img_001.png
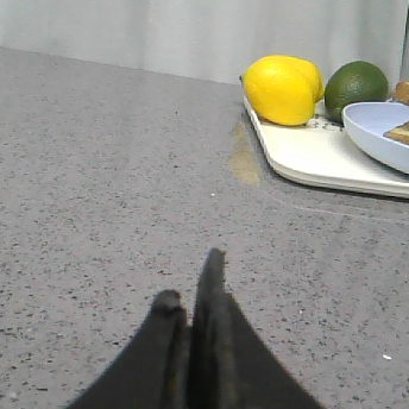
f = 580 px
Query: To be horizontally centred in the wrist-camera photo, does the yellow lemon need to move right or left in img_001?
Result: Left.
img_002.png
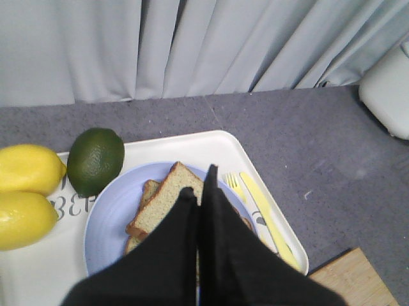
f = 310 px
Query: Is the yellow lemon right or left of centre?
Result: Left.
